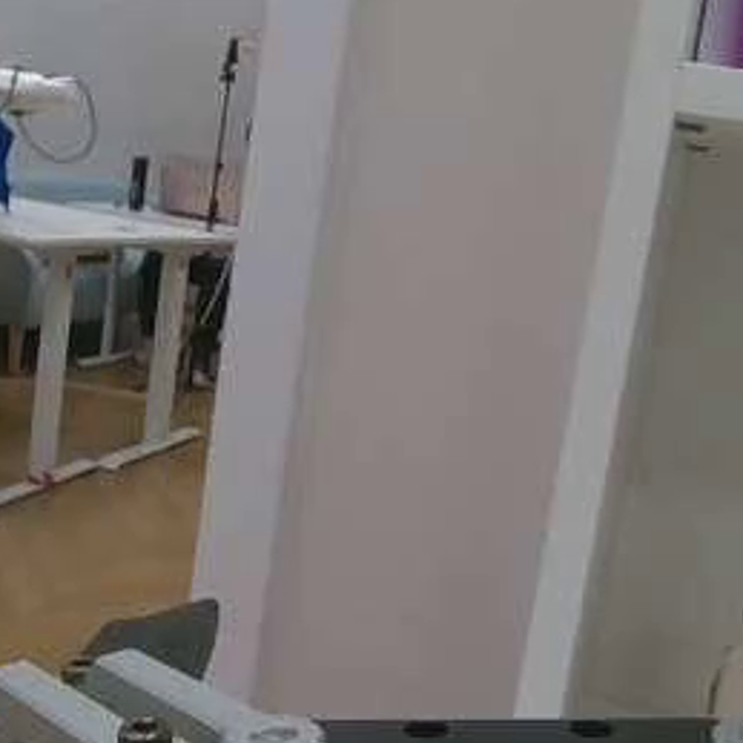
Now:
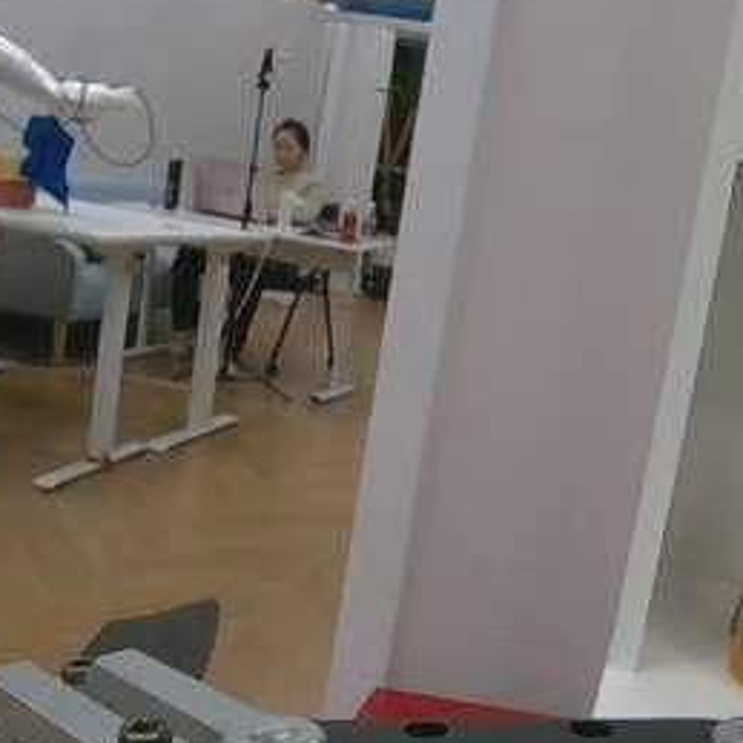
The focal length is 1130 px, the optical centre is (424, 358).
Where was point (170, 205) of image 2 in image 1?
[136, 205]
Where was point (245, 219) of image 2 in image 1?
[210, 219]
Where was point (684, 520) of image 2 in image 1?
[628, 633]
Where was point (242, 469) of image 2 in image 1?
[200, 487]
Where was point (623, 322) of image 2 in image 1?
[544, 357]
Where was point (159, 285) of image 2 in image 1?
[124, 289]
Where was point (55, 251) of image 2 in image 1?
[11, 254]
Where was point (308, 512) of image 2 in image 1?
hidden
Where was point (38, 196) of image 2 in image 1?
out of view
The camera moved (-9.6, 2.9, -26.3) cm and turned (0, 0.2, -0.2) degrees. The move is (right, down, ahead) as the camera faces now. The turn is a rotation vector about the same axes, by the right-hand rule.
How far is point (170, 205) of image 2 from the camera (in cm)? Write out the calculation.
Match in image 1: (136, 205)
Lens distortion: small
Without the rotation = (136, 205) rotated by (0, -0.2, 0.2) degrees = (132, 204)
Parallax in x = 132 - 170 = -38 px
Pixels from centre = 132 - 424 = -292 px
Depth = (focal length * move right - pixels from centre * move ahead) / parallax = (1130 * (-9.6) - (-292) * (-26.3)) / (-38) = (-10848 - 7679.6) / (-38) = -18527.6 / (-38) = 487.6 cm
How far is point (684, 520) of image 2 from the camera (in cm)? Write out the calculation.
Match in image 1: (628, 633)
Lens distortion: small
Without the rotation = (628, 633) rotated by (0, -0.2, 0.2) degrees = (623, 634)
Parallax in y = 634 - 520 = 114 px
Pixels from centre = 634 - 358 = 276 px
Depth = (focal length * move down - pixels from centre * move ahead) / parallax = (1130 * 2.9 - 276 * (-26.3)) / 114 = (3277 - (-7258.8)) / 114 = 10535.8 / 114 = 92.4 cm
